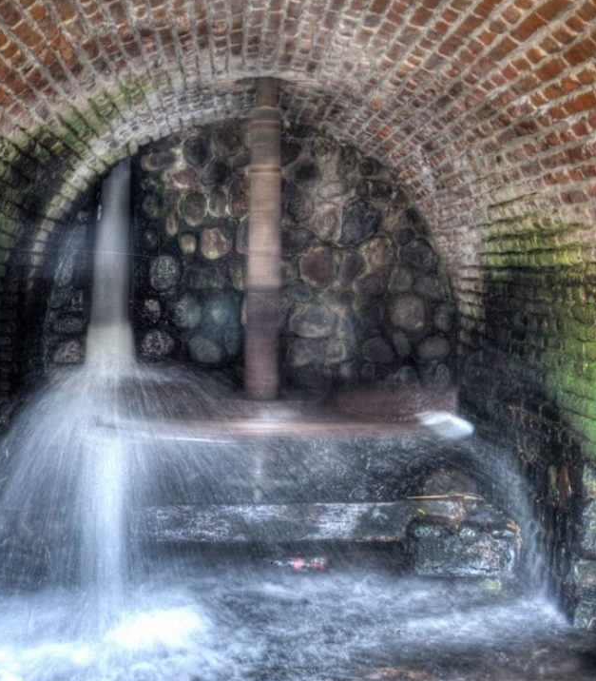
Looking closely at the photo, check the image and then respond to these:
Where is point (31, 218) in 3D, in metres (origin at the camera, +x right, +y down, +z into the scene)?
(-1.93, -0.89, 6.43)

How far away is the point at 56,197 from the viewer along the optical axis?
6767 millimetres

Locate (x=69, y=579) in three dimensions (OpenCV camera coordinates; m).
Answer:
(-1.55, 1.62, 6.05)

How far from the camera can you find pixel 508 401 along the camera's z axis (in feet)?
21.7

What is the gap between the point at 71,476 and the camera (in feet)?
20.1

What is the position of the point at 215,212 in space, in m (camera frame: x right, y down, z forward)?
(-0.76, -1.17, 8.15)

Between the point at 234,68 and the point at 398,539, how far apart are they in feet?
11.5

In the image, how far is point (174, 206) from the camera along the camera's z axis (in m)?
8.14

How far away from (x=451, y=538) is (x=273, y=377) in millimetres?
1935

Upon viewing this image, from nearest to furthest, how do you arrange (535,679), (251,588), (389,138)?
(535,679) → (251,588) → (389,138)

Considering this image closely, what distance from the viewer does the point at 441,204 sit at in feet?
24.1

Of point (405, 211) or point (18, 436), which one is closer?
point (18, 436)

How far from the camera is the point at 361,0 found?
4633mm

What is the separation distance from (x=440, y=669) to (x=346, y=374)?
3804mm

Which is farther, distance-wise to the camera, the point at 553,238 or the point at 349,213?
the point at 349,213

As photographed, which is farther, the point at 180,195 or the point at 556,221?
the point at 180,195

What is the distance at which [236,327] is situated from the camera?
324 inches

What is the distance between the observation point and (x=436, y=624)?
545 cm

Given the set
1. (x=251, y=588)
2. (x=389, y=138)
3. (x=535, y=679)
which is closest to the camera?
(x=535, y=679)

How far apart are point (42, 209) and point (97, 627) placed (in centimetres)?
304

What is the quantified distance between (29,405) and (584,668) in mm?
4488

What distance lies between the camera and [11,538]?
6075 mm

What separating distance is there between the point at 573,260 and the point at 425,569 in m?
2.35
